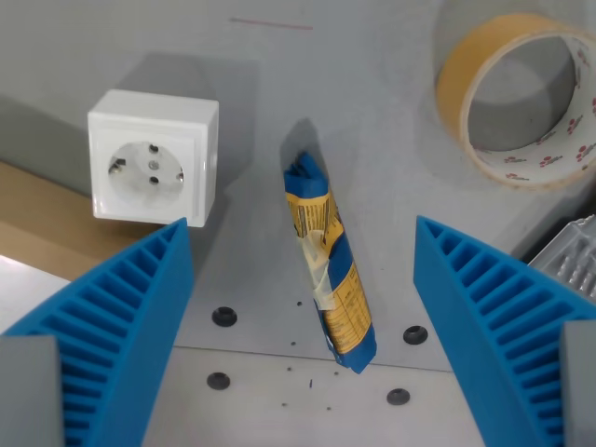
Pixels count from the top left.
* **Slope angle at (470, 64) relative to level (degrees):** 88
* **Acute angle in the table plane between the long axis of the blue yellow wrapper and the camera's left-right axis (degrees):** 74
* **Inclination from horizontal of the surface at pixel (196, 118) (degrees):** 88
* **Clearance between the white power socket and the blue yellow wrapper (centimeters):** 3.9
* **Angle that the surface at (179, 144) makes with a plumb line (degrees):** 88
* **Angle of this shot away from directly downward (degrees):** 27
